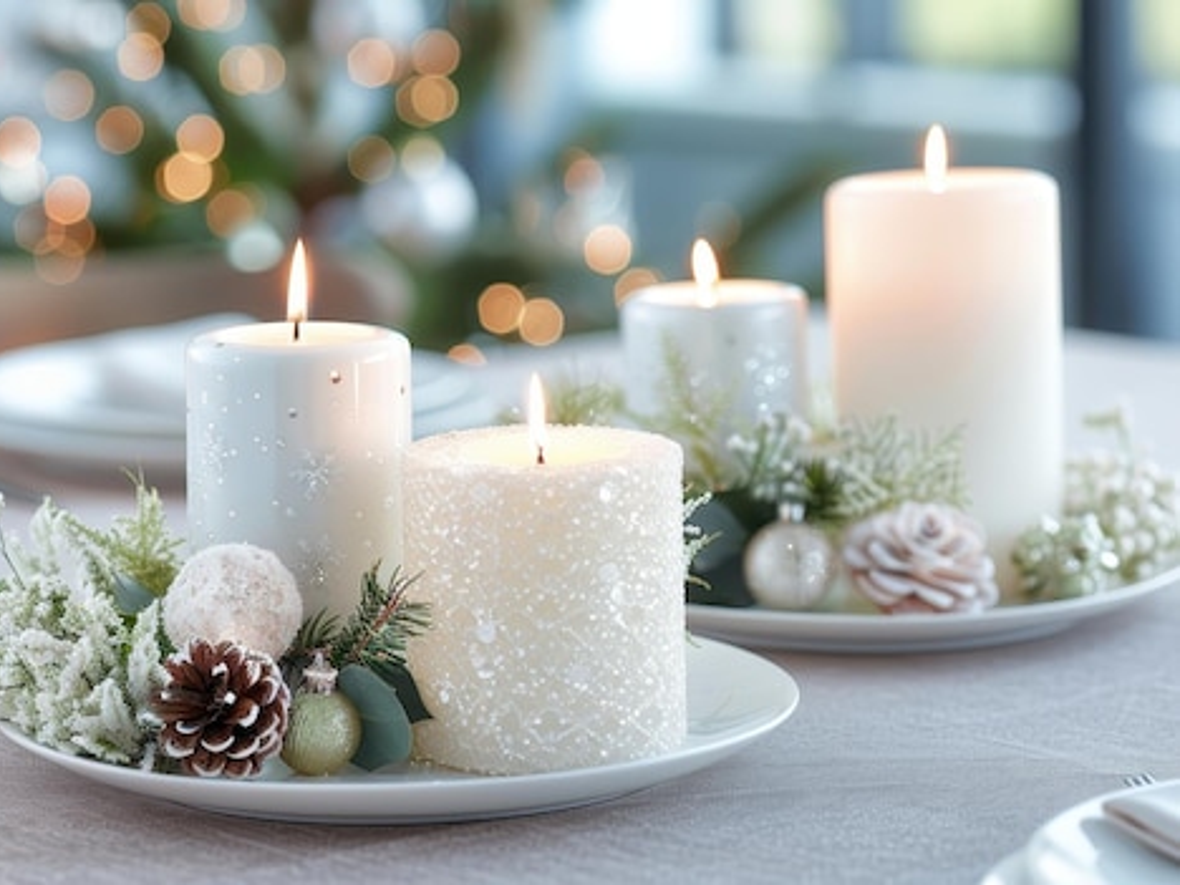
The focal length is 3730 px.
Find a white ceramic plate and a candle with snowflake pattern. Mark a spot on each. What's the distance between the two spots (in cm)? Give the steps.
White ceramic plate: at (442, 792), depth ≈ 113.2 cm
Candle with snowflake pattern: at (301, 445), depth ≈ 122.8 cm
Gap in the image plane ≈ 11.5 cm
Depth gap = 122.8 - 113.2 = 9.6 cm
Straight-line distance = sqrt(gap in the image plane^2 + depth gap^2) = sqrt(11.5^2 + 9.6^2) = 15.0 cm
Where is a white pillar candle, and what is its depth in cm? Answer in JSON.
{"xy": [956, 321], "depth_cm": 140.4}
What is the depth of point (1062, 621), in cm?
137.3
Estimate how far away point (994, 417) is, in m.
1.409
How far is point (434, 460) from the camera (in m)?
1.173
